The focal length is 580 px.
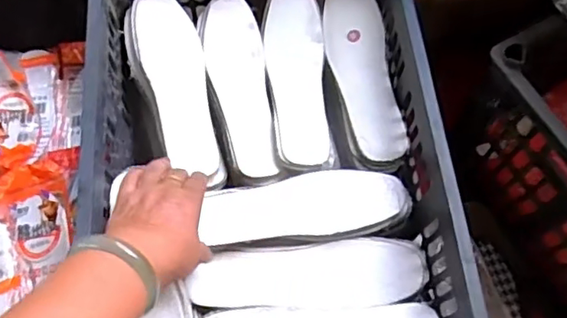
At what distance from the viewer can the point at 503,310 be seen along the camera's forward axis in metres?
0.715

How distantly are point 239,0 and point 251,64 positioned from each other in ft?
0.289

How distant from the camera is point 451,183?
54.0 cm

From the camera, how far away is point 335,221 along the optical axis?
1.954 feet

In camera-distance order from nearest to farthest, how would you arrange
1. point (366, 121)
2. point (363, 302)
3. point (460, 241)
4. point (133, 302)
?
point (133, 302)
point (460, 241)
point (363, 302)
point (366, 121)

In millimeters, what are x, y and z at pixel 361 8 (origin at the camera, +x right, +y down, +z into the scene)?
(94, -182, 699)

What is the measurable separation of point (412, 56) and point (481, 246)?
0.926 feet

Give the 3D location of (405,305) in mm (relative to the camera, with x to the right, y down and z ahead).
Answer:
(120, 143, 569)

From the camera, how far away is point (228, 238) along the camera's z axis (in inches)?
22.95

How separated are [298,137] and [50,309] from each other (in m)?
0.335

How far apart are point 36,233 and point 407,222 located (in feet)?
1.514

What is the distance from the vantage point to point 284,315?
560mm

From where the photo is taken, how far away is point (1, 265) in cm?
71.7

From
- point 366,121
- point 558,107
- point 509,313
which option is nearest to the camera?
point 366,121

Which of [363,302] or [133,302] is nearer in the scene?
[133,302]

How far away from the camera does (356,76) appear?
667 millimetres

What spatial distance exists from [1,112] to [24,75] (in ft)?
0.204

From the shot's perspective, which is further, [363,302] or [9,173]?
[9,173]

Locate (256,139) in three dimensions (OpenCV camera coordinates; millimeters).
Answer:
(-30, -22, 638)

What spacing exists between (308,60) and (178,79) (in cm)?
15.2

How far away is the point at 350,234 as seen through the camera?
0.593m

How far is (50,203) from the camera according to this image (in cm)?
74.0

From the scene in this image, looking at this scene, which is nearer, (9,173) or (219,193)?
(219,193)
